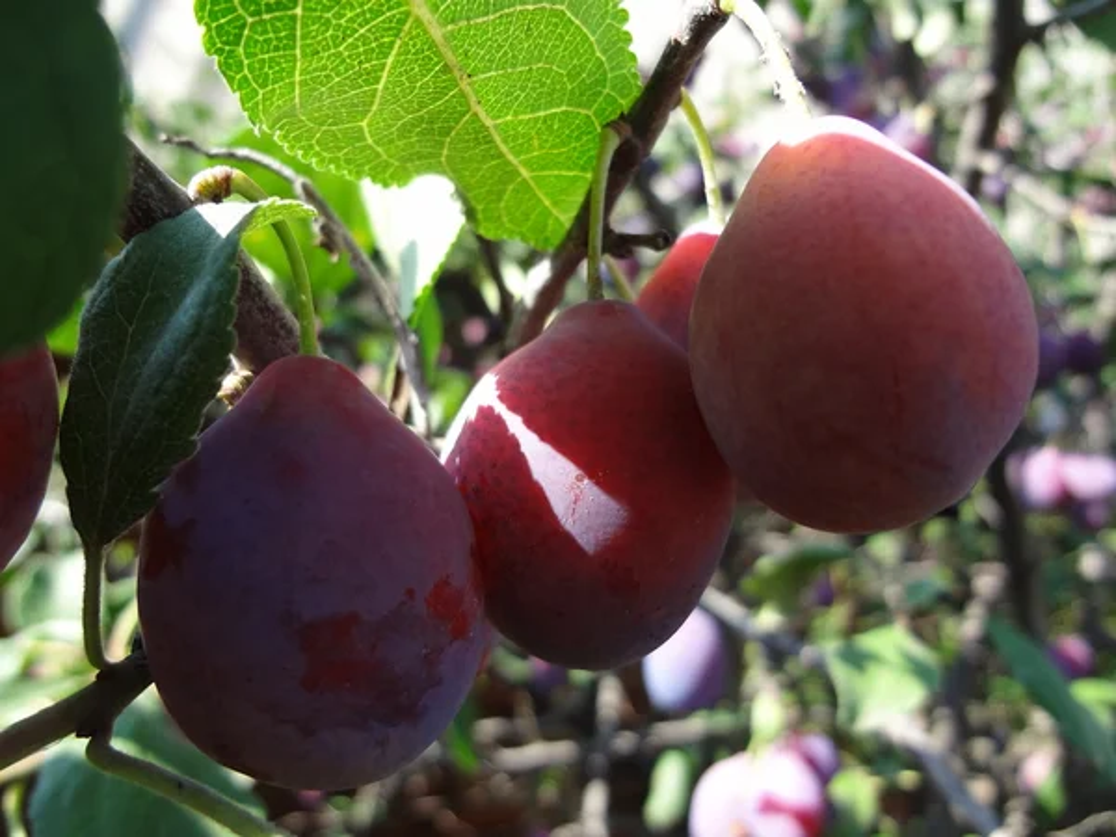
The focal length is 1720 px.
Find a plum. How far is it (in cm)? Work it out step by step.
Position in the image: (309, 584)
Endpoints: (298, 358), (320, 789)
Apparent span = sqrt((320 - 298)^2 + (789 - 358)^2) = 432 px
Real span ≈ 4.5 cm
Distance = focal length * real span / apparent span = 1720 * 4.5 / 432 = 17.9 cm
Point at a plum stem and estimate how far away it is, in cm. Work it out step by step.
Position in the image: (287, 240)
Endpoints: (218, 166), (320, 352)
Apparent span = sqrt((320 - 218)^2 + (352 - 166)^2) = 212 px
Real span ≈ 2.5 cm
Distance = focal length * real span / apparent span = 1720 * 2.5 / 212 = 20.3 cm
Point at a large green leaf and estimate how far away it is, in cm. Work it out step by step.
Position in the image: (149, 361)
Endpoints: (82, 540), (212, 205)
Apparent span = sqrt((212 - 82)^2 + (540 - 205)^2) = 359 px
Real span ≈ 3.8 cm
Distance = focal length * real span / apparent span = 1720 * 3.8 / 359 = 18.2 cm
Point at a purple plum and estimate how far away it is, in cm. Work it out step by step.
Position in the image: (689, 666)
Endpoints: (663, 711), (715, 620)
Apparent span = sqrt((715 - 663)^2 + (711 - 620)^2) = 105 px
Real span ≈ 2.9 cm
Distance = focal length * real span / apparent span = 1720 * 2.9 / 105 = 47.5 cm
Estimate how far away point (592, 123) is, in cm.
23.0
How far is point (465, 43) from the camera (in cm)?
21.7
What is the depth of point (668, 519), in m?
0.20
